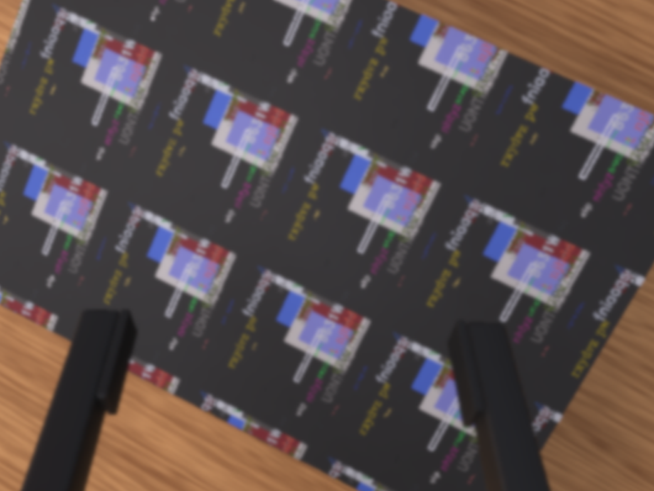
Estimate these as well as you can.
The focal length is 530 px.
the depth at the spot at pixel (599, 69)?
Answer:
Approximately 0.209 m
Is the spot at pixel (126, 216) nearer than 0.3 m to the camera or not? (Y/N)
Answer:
Y
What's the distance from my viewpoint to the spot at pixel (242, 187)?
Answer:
Approximately 0.194 m
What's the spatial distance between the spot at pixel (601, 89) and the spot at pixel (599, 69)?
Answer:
Approximately 0.008 m
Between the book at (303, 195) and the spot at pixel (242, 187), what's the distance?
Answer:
Approximately 0.023 m
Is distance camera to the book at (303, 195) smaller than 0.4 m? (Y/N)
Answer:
Y
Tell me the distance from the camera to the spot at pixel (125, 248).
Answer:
Approximately 0.200 m
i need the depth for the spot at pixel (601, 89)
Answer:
Approximately 0.210 m
